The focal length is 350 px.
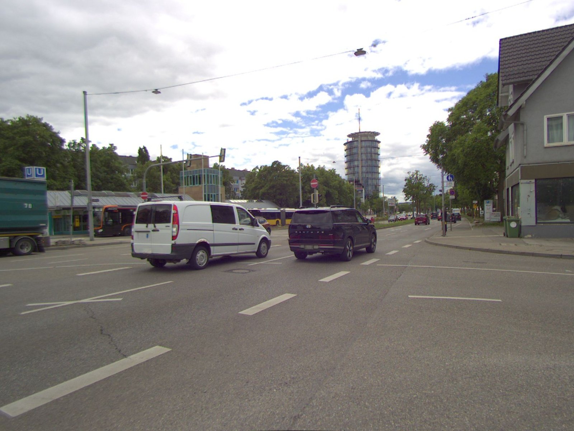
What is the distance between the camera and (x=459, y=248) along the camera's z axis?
535 inches

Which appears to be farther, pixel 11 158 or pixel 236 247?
pixel 11 158

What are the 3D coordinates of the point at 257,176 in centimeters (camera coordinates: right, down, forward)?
(-655, -850, 8010)

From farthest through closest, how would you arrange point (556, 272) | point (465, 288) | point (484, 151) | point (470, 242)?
point (484, 151), point (470, 242), point (556, 272), point (465, 288)

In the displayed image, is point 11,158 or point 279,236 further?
point 11,158

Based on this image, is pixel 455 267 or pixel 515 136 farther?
pixel 515 136

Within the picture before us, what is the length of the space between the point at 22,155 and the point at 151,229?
55662 mm

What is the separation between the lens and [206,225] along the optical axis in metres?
10.3

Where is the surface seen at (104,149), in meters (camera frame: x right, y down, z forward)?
(-32.65, -11.33, 64.01)

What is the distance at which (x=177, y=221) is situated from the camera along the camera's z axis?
9.32 meters

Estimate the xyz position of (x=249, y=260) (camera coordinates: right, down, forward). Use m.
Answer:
(-1.16, 1.36, 11.01)

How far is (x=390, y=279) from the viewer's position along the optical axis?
755 cm

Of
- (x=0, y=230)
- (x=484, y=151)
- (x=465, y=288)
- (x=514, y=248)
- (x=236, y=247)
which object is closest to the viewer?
(x=465, y=288)

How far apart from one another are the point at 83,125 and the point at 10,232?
39.7ft

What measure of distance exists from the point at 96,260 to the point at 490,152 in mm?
34220

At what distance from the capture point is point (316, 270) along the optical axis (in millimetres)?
9017

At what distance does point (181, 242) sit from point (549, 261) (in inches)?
411

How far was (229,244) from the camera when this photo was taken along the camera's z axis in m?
11.2

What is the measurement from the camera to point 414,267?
9201 mm

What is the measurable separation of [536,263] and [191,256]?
9611mm

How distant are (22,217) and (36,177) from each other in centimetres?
209

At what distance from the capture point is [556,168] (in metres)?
17.0

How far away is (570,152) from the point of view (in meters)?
16.7
